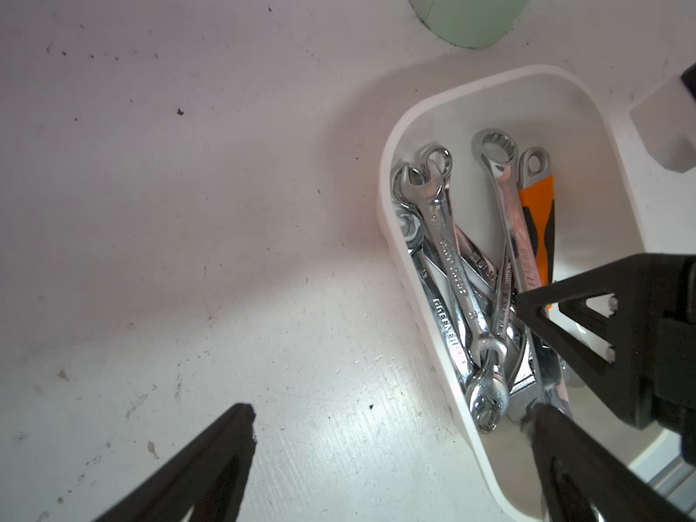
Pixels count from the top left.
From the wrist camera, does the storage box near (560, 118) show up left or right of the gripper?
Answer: right
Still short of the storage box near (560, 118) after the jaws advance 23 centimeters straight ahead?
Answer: no
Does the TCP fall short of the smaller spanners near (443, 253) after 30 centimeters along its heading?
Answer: no
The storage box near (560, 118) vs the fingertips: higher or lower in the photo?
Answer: higher
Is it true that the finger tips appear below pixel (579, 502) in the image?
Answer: no
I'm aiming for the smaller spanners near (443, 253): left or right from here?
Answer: right
